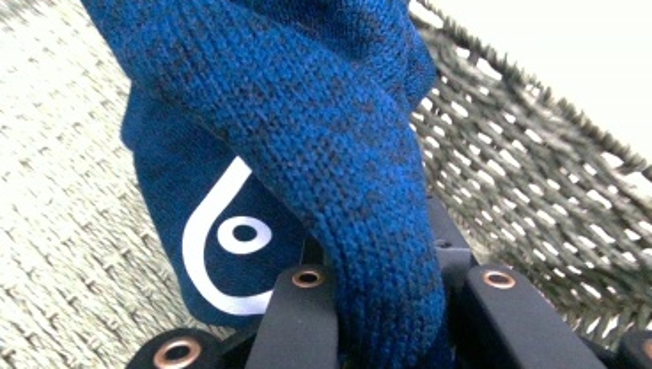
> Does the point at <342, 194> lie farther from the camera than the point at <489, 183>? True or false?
False
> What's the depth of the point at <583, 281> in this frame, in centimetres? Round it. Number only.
16
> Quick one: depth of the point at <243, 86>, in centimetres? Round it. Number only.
7
